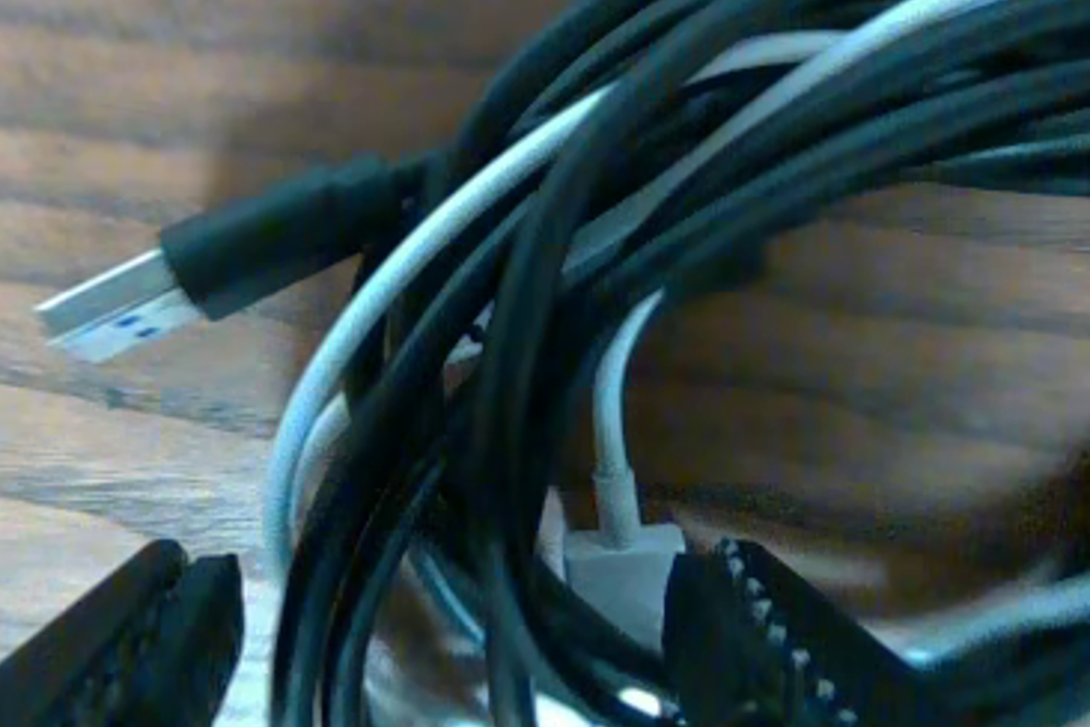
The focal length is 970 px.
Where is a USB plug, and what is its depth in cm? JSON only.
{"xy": [135, 302], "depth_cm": 11.4}
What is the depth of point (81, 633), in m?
0.073
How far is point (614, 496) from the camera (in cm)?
11.2
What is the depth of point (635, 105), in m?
0.097
